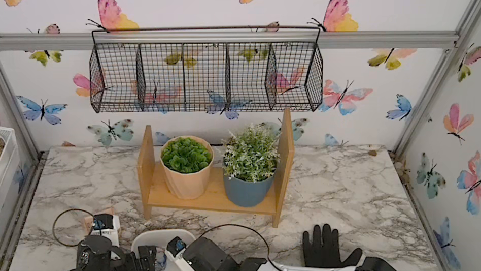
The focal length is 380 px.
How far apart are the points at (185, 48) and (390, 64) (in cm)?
55.7
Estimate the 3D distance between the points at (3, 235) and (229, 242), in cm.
64.4
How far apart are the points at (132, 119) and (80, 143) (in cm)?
19.8
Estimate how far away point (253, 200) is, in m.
1.02
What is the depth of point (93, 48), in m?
0.93
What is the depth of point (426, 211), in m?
1.14
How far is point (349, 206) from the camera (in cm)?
109.9
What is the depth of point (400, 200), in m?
1.12
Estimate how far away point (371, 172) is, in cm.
118.1
